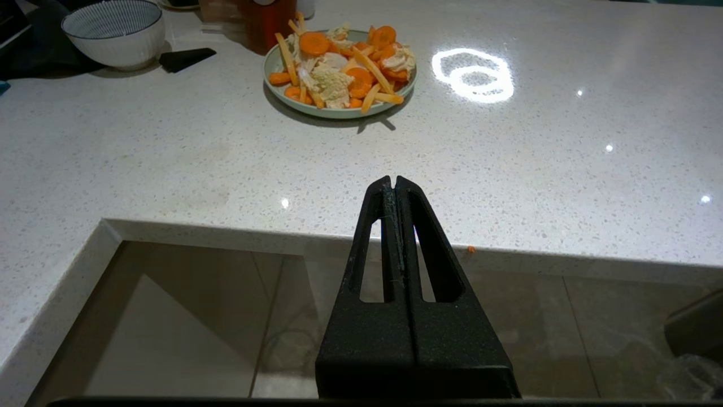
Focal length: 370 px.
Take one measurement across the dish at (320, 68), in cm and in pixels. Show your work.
True size ≈ 19.7 cm
Endpoints: (265, 58), (412, 87)
Size in pixels = √((412 - 265)² + (87 - 58)²) = 150 px
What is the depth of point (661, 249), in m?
0.337
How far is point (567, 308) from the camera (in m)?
1.240
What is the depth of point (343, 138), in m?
0.422
